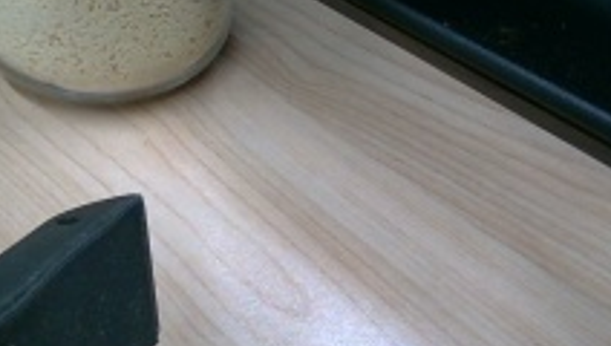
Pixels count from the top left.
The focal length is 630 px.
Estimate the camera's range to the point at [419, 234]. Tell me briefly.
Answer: 135 millimetres, roughly.
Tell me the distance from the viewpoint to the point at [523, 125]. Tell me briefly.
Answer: Roughly 160 millimetres from the viewpoint.
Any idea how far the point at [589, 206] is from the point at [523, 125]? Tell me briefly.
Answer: Best guess: 29 millimetres.
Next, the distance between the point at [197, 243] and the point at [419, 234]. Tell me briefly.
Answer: That's roughly 46 millimetres.
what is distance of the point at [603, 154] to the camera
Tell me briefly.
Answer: 152 millimetres, roughly.
